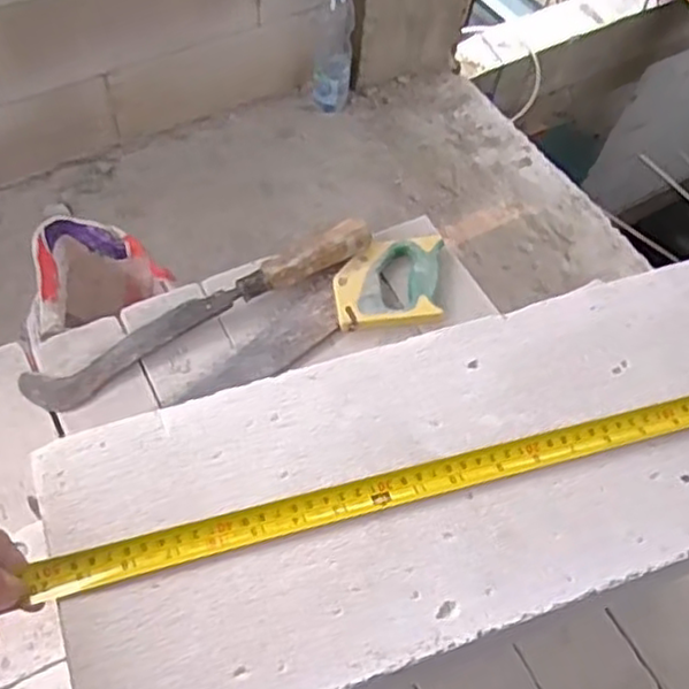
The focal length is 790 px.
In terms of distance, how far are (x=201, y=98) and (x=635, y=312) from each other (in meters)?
1.435

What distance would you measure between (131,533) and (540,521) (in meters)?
0.244

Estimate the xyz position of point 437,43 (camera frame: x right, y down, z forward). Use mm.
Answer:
(236, -763, 2029)

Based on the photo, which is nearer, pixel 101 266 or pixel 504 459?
pixel 504 459

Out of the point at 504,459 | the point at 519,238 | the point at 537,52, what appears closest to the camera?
the point at 504,459

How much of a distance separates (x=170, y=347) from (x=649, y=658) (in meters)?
0.573

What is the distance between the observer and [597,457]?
0.507 m

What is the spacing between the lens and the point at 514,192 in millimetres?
1860

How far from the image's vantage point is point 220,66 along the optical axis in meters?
1.755

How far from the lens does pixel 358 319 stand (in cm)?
89.0

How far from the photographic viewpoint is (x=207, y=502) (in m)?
0.470

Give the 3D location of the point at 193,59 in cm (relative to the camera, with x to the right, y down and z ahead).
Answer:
(-32.5, -61.4, 171.1)

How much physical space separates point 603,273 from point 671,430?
4.390ft

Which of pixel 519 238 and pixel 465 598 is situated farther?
pixel 519 238

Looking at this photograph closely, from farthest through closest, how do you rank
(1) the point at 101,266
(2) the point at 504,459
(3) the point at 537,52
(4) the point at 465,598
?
(3) the point at 537,52 → (1) the point at 101,266 → (2) the point at 504,459 → (4) the point at 465,598

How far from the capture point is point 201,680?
1.370 feet

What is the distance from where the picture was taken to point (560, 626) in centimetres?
73.4

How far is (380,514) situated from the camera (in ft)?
1.568

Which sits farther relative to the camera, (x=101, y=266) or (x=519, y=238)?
(x=519, y=238)

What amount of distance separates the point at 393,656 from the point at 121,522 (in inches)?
6.83

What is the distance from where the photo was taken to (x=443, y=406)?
51.9 cm

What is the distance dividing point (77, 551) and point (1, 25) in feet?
4.175

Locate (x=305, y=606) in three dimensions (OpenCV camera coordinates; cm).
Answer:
(-2.2, 14.8, 44.1)
